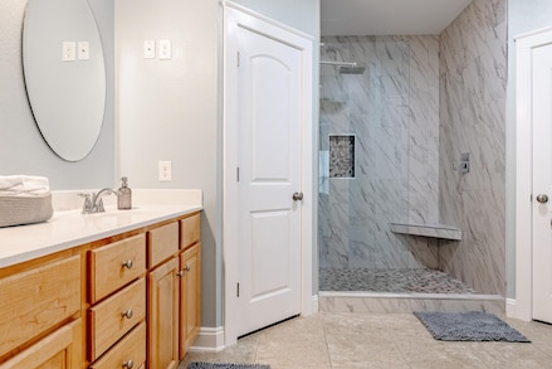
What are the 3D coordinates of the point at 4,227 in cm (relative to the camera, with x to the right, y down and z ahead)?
(-85, 13, 118)

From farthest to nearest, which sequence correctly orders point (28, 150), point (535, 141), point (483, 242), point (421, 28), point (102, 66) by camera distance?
1. point (421, 28)
2. point (483, 242)
3. point (535, 141)
4. point (102, 66)
5. point (28, 150)

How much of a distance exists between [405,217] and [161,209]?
3190mm

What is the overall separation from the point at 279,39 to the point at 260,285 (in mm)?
1659

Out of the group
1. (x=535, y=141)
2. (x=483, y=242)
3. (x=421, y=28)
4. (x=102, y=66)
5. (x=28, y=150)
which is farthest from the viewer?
(x=421, y=28)

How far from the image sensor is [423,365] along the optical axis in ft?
6.57

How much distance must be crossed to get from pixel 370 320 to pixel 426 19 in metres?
3.06

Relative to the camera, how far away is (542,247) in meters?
2.59

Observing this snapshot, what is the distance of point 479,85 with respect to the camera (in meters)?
3.25

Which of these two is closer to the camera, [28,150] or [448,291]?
[28,150]

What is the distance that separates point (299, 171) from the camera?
272 centimetres

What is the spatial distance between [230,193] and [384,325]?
142 cm

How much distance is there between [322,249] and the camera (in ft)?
14.2

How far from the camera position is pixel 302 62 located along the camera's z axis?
2.73 meters

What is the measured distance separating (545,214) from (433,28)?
8.08 feet

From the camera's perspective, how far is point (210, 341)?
2.18 metres

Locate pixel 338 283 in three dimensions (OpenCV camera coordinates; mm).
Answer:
(606, 953, 3583)

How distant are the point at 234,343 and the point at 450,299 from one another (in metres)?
1.71

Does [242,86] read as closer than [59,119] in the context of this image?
No

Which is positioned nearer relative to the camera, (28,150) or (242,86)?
(28,150)

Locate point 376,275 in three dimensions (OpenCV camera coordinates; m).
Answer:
(1.07, 0.96, 3.97)

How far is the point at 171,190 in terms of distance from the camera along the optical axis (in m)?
2.23

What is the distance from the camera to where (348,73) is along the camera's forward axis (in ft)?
14.4
